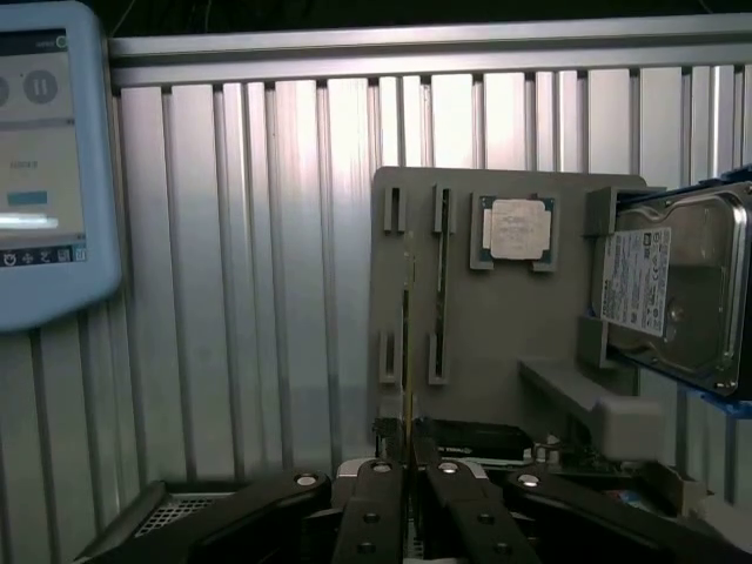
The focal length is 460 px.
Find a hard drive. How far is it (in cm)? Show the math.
Pixel: (672, 269)
Edges: (672, 192), (672, 376)
Apparent size = 376 - 192 = 184 px
Real size ≈ 10.4 cm
Distance from the camera = focal length · real size / apparent size = 460 · 10.4 / 184 = 26.0 cm
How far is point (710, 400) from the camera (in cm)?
22.7
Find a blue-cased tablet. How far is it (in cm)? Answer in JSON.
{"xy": [59, 229], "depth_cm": 32.7}
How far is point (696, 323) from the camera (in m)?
0.232
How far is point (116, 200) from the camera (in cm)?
33.7
